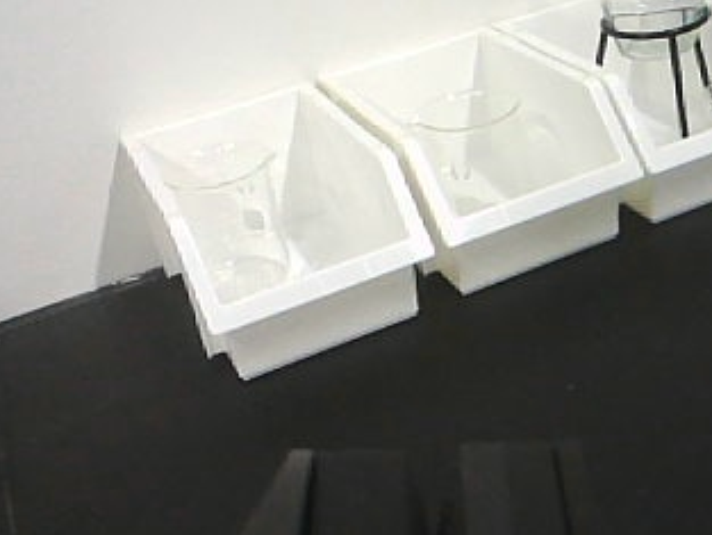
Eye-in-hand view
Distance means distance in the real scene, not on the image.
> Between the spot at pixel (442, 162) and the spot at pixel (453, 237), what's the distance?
7.6 cm
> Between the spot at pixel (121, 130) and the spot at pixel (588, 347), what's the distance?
39.0 cm
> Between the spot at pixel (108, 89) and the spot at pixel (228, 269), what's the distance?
16.0 cm
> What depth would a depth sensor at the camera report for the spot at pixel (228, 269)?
83.2 cm
